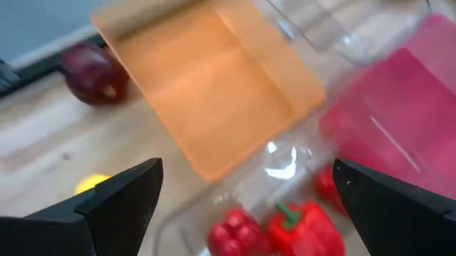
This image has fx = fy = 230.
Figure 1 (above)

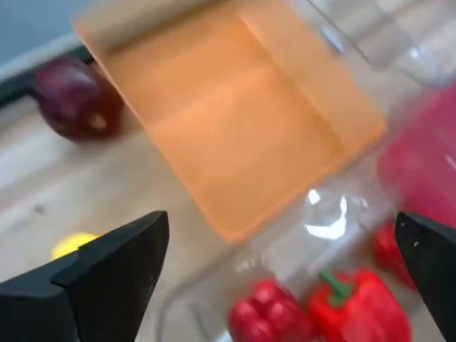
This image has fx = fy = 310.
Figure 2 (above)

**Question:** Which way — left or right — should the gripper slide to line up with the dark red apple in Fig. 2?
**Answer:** Left

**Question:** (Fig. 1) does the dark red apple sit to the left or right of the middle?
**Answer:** Left

